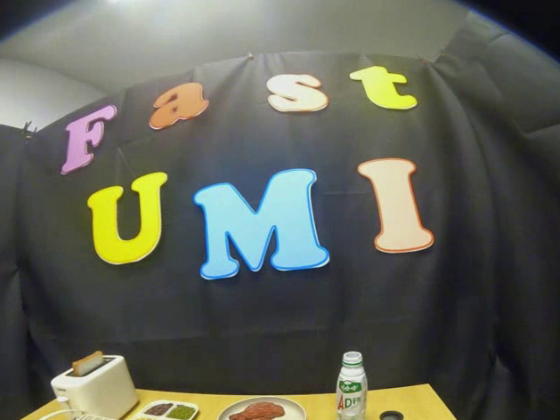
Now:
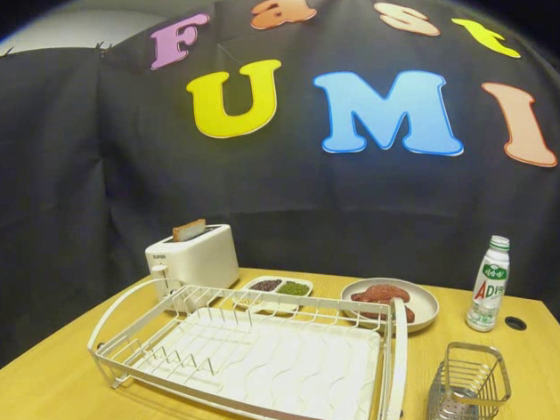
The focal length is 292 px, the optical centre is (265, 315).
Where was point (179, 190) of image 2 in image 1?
[82, 316]
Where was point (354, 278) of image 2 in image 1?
[236, 396]
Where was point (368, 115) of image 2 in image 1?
[240, 234]
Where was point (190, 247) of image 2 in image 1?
[87, 382]
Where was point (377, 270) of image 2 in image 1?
[259, 386]
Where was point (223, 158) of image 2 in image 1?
[118, 283]
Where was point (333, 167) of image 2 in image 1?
[211, 293]
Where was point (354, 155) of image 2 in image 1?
[228, 280]
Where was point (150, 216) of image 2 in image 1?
[62, 336]
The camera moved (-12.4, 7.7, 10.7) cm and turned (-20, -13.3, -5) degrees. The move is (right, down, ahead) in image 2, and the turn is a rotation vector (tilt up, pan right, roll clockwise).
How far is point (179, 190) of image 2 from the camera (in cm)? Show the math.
Match in image 1: (82, 316)
Lens distortion: too large to triangulate
Estimated depth ≈ 81.2 cm
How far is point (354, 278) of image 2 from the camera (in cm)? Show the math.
Match in image 1: (236, 396)
Lens distortion: too large to triangulate
Estimated depth ≈ 72.4 cm
